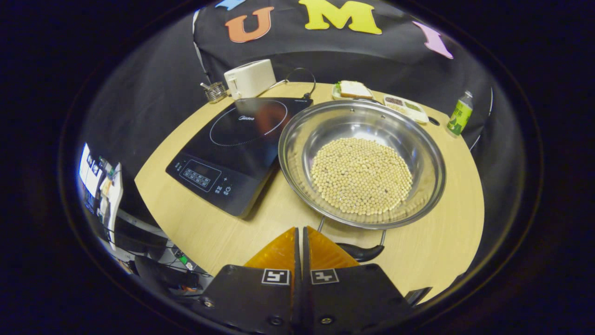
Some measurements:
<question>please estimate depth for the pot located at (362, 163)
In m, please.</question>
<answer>That's 0.257 m.</answer>
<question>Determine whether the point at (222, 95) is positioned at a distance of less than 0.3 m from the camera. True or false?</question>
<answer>False</answer>
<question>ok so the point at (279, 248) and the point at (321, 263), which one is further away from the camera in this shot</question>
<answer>The point at (279, 248), it's more distant.</answer>
